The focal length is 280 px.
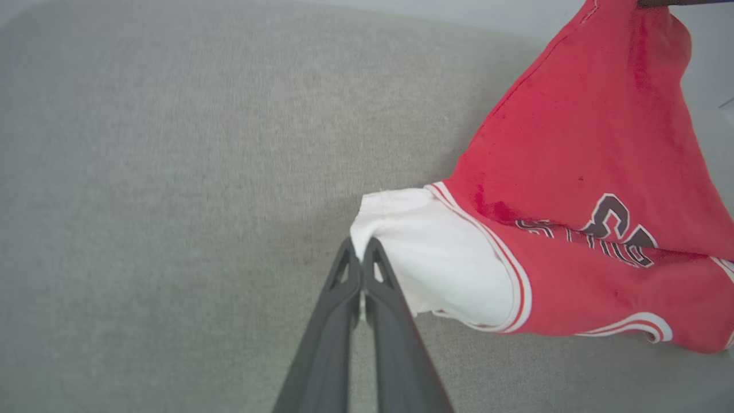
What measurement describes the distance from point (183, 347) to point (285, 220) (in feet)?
0.35

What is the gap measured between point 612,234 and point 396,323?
0.28 meters

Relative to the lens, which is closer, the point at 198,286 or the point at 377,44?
the point at 198,286

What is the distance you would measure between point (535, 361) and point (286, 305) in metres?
0.21

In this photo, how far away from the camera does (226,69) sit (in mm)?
259

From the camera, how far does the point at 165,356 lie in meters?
0.18

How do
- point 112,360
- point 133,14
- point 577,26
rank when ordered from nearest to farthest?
point 112,360 < point 577,26 < point 133,14

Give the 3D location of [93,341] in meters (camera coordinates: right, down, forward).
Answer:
(-0.176, 0.078, 0.171)

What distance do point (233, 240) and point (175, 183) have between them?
6.5 centimetres

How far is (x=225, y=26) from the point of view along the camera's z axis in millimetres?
285

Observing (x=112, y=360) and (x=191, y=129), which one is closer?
(x=112, y=360)

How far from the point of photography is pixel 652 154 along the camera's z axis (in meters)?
0.25

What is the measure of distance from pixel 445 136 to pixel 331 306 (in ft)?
0.79

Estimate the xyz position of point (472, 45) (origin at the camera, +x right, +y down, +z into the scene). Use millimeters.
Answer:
(135, -223, 352)

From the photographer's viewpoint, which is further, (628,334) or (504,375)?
(628,334)

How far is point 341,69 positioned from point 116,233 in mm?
239

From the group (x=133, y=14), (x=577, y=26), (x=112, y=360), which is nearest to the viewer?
(x=112, y=360)

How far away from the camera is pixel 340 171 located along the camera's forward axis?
237 millimetres

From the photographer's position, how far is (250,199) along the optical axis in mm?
217

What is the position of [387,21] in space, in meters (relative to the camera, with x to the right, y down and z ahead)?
(0.026, -0.245, 0.342)

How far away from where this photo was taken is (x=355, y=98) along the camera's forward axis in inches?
10.63

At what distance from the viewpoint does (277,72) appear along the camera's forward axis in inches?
10.52

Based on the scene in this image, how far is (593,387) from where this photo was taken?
0.23 m
